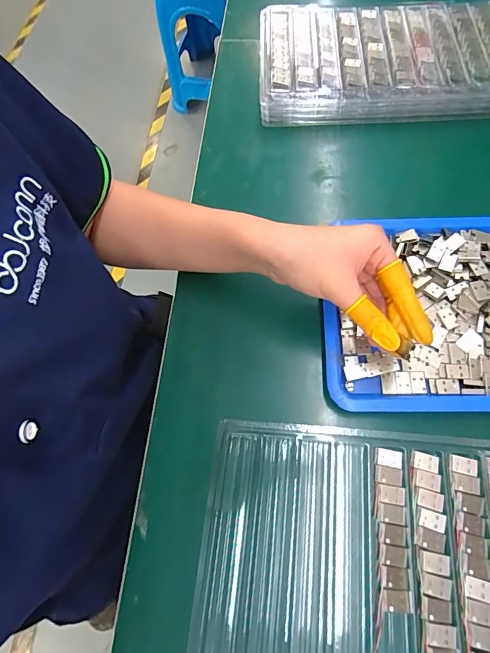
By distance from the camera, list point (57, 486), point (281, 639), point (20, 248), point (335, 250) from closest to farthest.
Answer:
point (20, 248) < point (57, 486) < point (335, 250) < point (281, 639)

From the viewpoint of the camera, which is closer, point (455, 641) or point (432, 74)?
point (455, 641)

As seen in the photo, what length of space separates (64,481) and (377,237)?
0.242 meters

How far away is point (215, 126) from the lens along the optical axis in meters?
0.439

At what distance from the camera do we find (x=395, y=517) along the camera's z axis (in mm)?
292

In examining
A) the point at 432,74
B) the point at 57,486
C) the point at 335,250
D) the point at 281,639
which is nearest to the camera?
the point at 57,486

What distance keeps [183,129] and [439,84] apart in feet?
4.362

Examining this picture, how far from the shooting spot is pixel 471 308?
313 mm

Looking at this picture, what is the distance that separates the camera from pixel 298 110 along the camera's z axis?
409mm

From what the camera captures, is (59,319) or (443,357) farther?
(443,357)

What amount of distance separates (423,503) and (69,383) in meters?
0.256

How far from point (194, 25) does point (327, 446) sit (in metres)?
1.863

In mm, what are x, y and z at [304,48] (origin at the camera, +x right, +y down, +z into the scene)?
(73, -339, 416)

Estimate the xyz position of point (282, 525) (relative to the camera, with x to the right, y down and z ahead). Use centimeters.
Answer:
(3.1, 14.6, 31.5)

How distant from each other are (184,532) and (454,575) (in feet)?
0.635

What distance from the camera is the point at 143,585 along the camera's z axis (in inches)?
12.23

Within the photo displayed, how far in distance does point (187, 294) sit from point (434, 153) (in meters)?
0.319

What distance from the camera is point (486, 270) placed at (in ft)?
1.032

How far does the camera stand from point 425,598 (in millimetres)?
276

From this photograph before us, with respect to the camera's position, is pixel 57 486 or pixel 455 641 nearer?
pixel 57 486

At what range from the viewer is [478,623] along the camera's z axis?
0.269 meters

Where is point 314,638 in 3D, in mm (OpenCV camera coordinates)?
(50, 204, 287)

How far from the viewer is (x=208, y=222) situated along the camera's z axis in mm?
303
